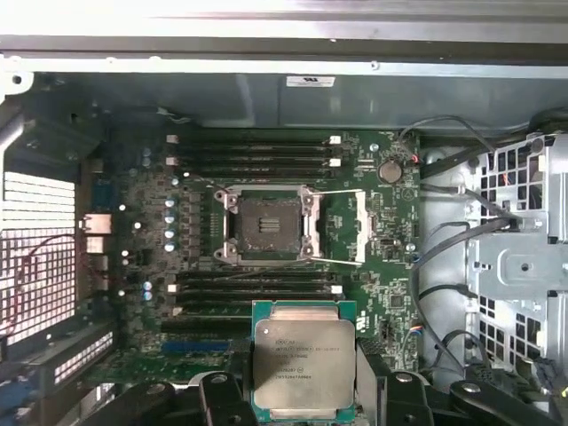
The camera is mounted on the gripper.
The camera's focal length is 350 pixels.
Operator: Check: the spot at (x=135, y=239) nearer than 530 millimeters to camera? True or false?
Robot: True.
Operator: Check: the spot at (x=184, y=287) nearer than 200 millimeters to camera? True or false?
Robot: False.
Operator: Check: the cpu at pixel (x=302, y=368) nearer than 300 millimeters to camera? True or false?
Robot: True.
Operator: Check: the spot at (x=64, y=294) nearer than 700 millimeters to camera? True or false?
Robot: True.
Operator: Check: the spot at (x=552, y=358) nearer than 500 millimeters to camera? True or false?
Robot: True.
